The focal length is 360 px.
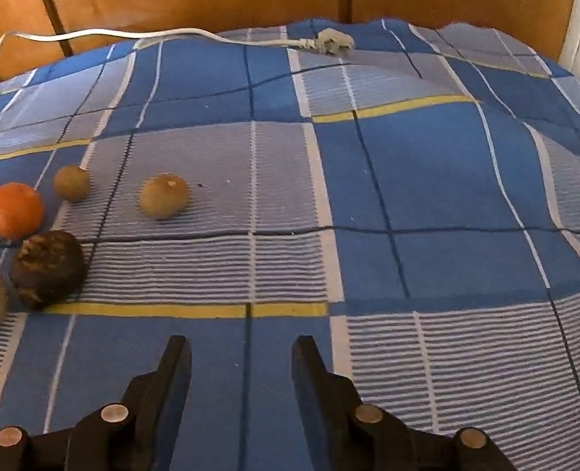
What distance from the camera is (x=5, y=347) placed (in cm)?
14.3

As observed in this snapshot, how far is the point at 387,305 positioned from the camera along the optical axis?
16.6cm

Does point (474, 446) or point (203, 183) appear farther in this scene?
point (203, 183)

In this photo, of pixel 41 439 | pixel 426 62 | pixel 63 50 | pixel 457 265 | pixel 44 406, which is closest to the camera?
pixel 41 439

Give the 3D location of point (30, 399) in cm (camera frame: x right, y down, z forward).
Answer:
(-12.4, 8.0, 12.7)

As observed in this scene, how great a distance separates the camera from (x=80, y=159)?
9.59 inches

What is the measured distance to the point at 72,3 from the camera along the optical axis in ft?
1.11

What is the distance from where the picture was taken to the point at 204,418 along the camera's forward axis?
13.1 centimetres

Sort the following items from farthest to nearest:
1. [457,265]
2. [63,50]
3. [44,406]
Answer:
1. [63,50]
2. [457,265]
3. [44,406]

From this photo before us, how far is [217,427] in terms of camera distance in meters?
0.13

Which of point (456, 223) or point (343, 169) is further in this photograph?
point (343, 169)

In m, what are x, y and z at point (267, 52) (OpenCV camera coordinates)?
(-0.016, -0.161, 0.286)

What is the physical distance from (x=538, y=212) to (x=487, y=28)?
1.168 feet

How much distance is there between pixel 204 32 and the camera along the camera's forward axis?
0.35m

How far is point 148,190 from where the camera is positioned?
19.1 centimetres

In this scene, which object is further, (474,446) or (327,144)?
(327,144)

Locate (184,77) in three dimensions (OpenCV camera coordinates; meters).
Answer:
(-0.095, -0.151, 0.304)

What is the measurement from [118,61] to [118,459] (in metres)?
0.41

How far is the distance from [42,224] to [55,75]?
0.905 ft

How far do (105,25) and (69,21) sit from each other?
0.06 metres

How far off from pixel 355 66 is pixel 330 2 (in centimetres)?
20.9

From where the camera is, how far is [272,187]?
21.8 centimetres

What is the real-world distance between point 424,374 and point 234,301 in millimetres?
95
